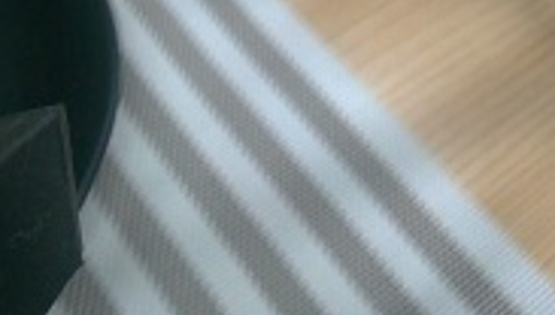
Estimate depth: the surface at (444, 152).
Close to 8.5 inches.
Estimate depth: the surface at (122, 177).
Close to 8.1 inches.
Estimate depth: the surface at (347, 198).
Close to 8.1 inches.
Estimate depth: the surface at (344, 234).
Close to 7.9 inches.
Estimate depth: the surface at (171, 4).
Close to 9.6 inches.
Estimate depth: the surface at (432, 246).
Close to 7.8 inches.
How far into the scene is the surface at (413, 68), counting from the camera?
Around 9.2 inches.
